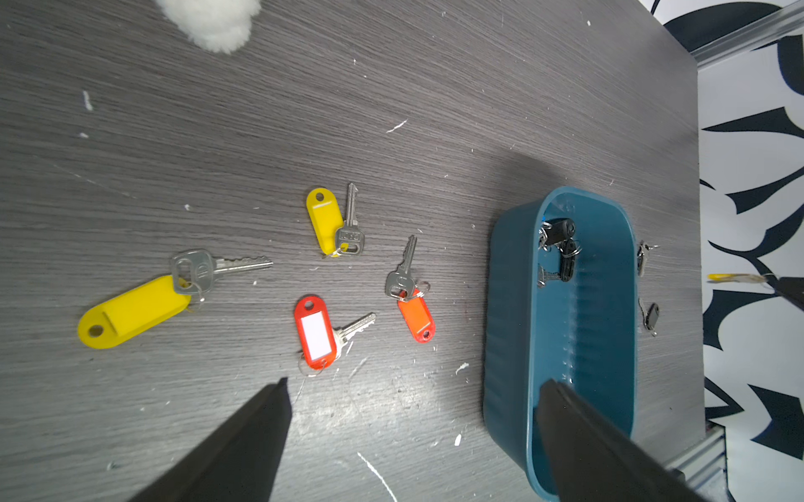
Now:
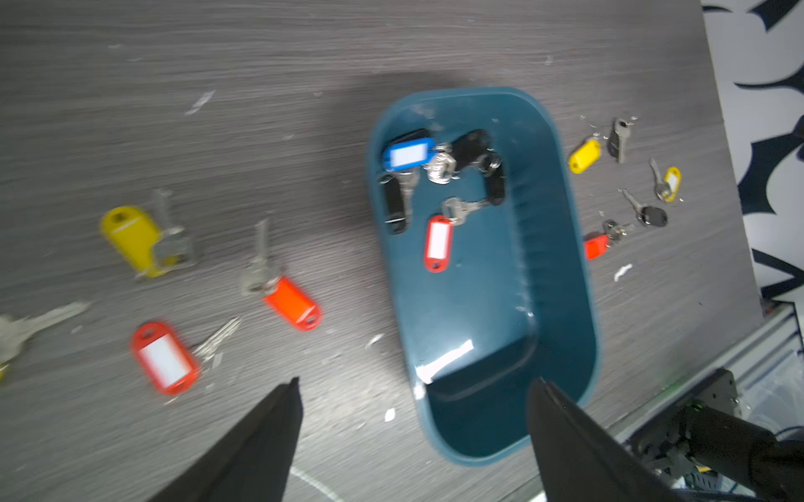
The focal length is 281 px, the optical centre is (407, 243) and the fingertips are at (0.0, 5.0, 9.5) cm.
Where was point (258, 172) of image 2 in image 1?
[420, 196]
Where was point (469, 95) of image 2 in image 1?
[592, 198]
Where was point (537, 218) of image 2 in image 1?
[597, 301]
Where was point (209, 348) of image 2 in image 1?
[348, 334]
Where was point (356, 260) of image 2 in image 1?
[466, 293]
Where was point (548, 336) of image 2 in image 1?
[583, 402]
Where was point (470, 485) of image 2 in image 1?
out of view
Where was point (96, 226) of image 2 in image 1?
[301, 198]
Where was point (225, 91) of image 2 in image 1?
[415, 124]
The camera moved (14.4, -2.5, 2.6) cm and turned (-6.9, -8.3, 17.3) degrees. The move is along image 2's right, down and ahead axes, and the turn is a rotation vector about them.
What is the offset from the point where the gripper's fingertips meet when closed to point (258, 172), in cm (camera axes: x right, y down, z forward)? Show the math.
In image 1: (420, 196)
Lens distortion: small
Corrected for the turn = (420, 196) rotated by (6.9, 8.3, -17.3) degrees = (441, 152)
Disparity in x = 441 − 258 = 183 px
Pixels from centre = 441 − 407 = 34 px
Depth = (focal length × move right − pixels from centre × move ahead) / disparity = (281 × 14.4 − 34 × 2.6) / 183 = (4046.4 − 88.4) / 183 = 3958 / 183 = 21.6 cm
Right of the camera ≈ -11.4 cm
Down from the camera ≈ -5.1 cm
From the fingertips = (right, down, depth) − fingertips = (-11.4, -5.1, 21.6) − (0.0, 5.0, 9.5) = (-11.4, -10.1, 12.1) cm
Between the fingers? no
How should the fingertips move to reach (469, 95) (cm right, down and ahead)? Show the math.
In image 1: (592, 198)
Lens distortion: small
Corrected for the turn = (592, 198) rotated by (6.9, 8.3, -17.3) degrees = (634, 86)
Disparity in x = 634 − 469 = 165 px
Pixels from centre = 634 − 407 = 227 px
Depth = (focal length × move right − pixels from centre × move ahead) / disparity = (281 × 14.4 − 227 × 2.6) / 165 = (4046.4 − 590.2) / 165 = 3456.2 / 165 = 20.9 cm
Right of the camera ≈ 4.6 cm
Down from the camera ≈ -10.3 cm
From the fingertips = (right, down, depth) − fingertips = (4.6, -10.3, 20.9) − (0.0, 5.0, 9.5) = (4.6, -15.3, 11.4) cm
Between the fingers? no
